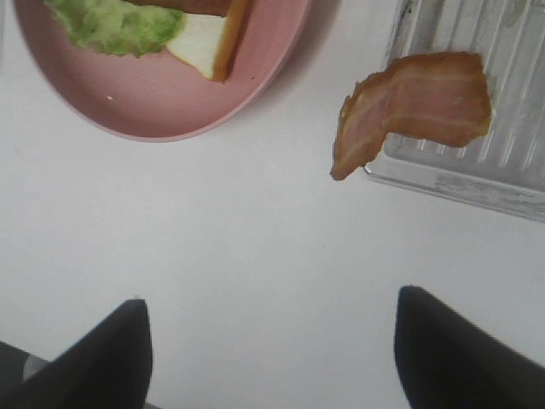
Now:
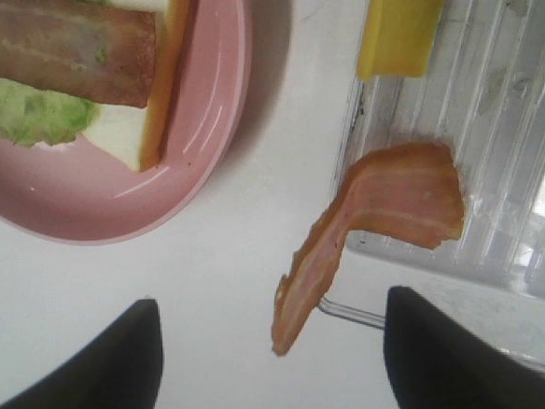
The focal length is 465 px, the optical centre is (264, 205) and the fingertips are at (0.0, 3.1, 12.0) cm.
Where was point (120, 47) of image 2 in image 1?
out of view
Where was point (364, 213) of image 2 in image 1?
[403, 116]
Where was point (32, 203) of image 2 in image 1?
[108, 109]
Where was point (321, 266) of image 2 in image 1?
[369, 129]
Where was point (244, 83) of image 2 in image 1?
[308, 5]
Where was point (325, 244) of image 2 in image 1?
[374, 108]
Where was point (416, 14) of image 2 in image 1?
out of view
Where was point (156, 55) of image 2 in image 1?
out of view
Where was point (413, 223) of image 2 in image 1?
[446, 125]
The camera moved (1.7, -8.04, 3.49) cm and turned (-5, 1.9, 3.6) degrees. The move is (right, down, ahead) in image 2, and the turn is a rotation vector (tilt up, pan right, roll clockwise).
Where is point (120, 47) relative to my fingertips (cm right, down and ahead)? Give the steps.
In image 1: out of view, so can't triangulate
Depth ≈ 21.0 cm
Right of the camera = (x - centre x) × depth / focal length = (120 - 264) × 21.0 / 465 = -6.5 cm
Down from the camera = (y - centre y) × depth / focal length = (47 - 205) × 21.0 / 465 = -7.1 cm
From the fingertips = (right, down, depth) - fingertips = (-6.5, -7.1, 21.0) - (0.0, 3.1, 12.0) = (-6.5, -10.2, 9.0) cm
Is that point where the fingertips would close? no
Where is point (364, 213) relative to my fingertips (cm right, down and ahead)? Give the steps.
In image 1: (403, 116)
Lens distortion: small
Without the rotation = (403, 116) rotated by (5, -1.9, -3.6) degrees = (382, 66)
Disparity in y = 66 - 213 = -147 px
Pixels from centre = 66 - 205 = -139 px
Depth = (focal length × move down - pixels from centre × move ahead) / disparity = (465 × (-8.04) - (-139) × 3.49) / (-147) = (-3738.6 - (-485.11)) / (-147) = -3253.49 / (-147) = 22.1 cm
Right of the camera = (x - centre x) × depth / focal length = (364 - 264) × 22.1 / 465 = 4.8 cm
Down from the camera = (y - centre y) × depth / focal length = (213 - 205) × 22.1 / 465 = 0.4 cm
From the fingertips = (right, down, depth) - fingertips = (4.8, 0.4, 22.1) - (0.0, 3.1, 12.0) = (4.8, -2.7, 10.1) cm
Is that point where the fingertips would close? no
